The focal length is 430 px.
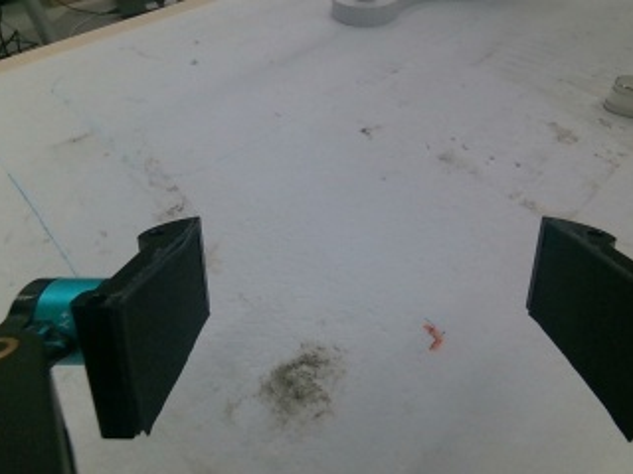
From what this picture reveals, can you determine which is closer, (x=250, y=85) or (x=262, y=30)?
(x=250, y=85)

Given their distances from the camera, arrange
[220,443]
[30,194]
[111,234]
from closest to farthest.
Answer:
[220,443] < [111,234] < [30,194]

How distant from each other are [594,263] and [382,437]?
0.304 ft

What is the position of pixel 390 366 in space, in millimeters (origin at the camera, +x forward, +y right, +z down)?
(159, 28, 48)

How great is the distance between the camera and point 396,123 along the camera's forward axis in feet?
0.860

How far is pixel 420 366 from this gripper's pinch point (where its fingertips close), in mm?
66

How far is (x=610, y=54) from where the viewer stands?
31.0 cm

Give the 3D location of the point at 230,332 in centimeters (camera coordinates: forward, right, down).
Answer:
(17.2, -3.4, 3.8)

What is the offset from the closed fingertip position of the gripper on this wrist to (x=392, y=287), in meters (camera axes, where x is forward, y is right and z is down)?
(0.069, 0.019, 0.014)

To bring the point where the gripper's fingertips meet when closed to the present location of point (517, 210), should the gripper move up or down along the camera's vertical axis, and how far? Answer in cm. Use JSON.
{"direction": "up", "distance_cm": 2.1}

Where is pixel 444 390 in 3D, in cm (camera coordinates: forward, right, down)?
(15.2, 4.6, 5.5)

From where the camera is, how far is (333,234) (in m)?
0.205

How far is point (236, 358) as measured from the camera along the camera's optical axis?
165 mm

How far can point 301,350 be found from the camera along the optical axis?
0.542ft

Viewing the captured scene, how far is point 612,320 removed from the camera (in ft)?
0.251

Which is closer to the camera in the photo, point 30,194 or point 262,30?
point 30,194

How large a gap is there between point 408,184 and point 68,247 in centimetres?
17.0

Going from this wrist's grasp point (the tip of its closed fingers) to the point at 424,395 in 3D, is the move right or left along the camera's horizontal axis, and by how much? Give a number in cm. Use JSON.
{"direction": "right", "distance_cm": 2.5}

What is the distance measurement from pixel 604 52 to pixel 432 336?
0.287 metres

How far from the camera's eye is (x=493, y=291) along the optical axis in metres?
0.179

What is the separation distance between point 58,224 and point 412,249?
175 mm

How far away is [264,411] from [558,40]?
34.9 cm

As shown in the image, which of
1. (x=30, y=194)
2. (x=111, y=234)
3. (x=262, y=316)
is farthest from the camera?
(x=30, y=194)

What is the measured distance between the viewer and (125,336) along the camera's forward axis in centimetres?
6.9

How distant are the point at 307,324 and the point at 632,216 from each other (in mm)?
167

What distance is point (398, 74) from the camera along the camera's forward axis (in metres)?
0.302

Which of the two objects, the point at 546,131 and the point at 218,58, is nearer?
the point at 546,131
